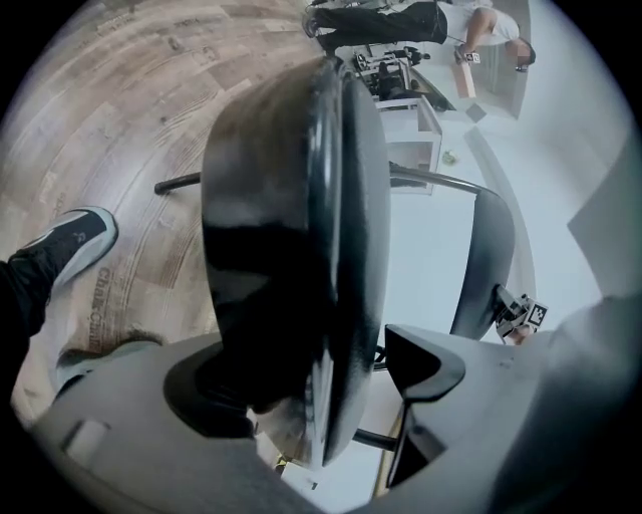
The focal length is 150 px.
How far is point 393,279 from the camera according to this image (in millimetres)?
1015

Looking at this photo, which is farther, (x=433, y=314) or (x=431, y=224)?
(x=431, y=224)

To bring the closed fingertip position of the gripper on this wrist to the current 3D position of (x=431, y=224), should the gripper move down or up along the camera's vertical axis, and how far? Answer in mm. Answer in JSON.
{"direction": "up", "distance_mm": 295}

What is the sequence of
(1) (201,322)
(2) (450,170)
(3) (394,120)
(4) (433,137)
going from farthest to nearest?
(2) (450,170)
(3) (394,120)
(4) (433,137)
(1) (201,322)

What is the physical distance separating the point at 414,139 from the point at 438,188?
0.608 meters

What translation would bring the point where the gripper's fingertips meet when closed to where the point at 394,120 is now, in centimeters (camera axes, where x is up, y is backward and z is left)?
(115.4, -81.5, -60.1)

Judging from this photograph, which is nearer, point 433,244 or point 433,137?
point 433,137

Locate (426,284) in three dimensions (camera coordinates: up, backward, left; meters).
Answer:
(-0.207, -0.907, -0.731)

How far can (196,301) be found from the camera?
35.5cm

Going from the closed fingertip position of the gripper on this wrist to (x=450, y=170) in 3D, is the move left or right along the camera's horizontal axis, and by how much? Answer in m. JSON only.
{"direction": "right", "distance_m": 1.294}

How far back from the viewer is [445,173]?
1.127 metres

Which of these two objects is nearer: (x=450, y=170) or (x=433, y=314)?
(x=433, y=314)

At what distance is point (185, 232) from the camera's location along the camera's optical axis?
0.314 metres

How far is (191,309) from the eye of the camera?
0.342 metres

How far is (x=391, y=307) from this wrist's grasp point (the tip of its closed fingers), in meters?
1.020

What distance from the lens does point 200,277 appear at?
363 millimetres

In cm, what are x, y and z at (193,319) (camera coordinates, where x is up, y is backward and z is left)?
(-19.2, -34.7, 37.6)

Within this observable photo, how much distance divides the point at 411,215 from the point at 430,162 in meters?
0.445

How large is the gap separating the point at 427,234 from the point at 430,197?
386 millimetres

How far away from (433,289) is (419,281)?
11.2cm

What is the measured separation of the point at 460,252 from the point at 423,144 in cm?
88.3

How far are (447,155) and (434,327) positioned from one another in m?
1.551

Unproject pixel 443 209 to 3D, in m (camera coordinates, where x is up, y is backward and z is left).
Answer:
(0.379, -1.030, -1.028)

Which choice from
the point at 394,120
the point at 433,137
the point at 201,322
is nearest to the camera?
the point at 201,322

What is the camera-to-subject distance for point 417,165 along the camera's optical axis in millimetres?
1118

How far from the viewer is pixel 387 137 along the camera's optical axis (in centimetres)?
81.4

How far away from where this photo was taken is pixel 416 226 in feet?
3.545
